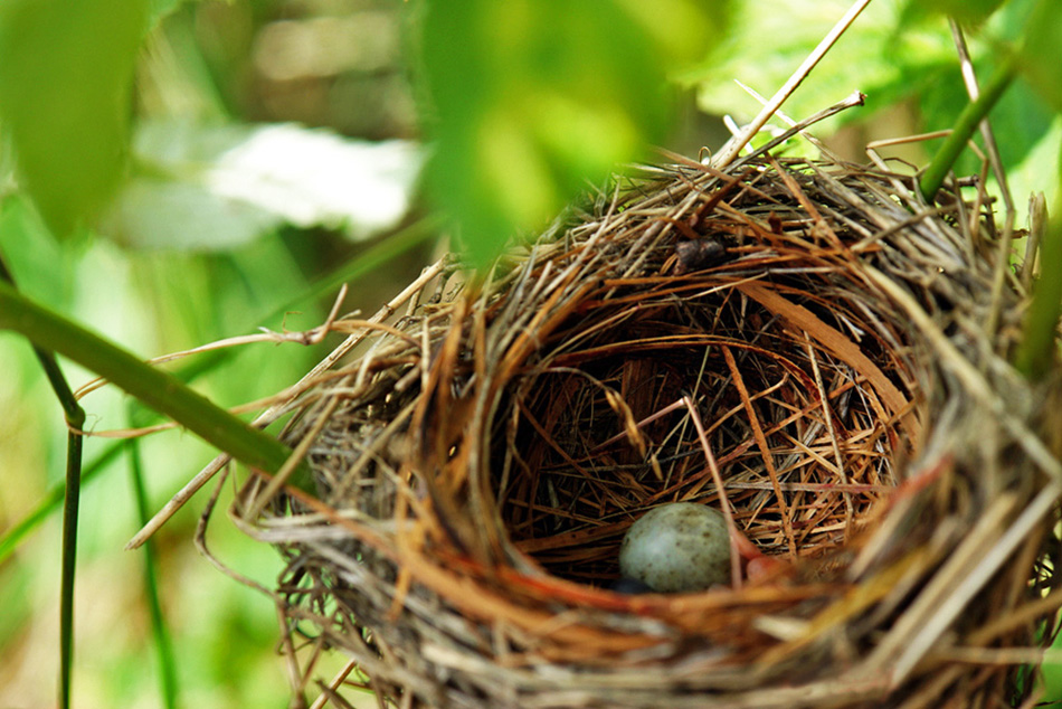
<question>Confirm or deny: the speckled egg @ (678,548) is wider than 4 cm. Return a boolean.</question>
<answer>False</answer>
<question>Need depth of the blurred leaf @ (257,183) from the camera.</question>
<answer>Approx. 31.2 cm</answer>
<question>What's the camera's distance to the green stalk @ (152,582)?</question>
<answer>Approx. 22.8 cm</answer>
